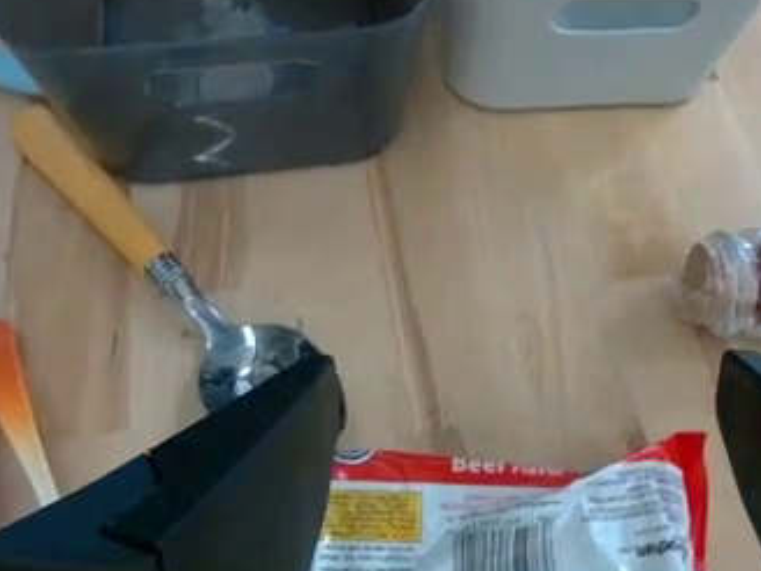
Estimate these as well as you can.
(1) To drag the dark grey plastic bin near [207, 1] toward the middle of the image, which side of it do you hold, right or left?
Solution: Right
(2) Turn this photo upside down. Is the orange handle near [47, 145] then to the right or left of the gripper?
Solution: Right
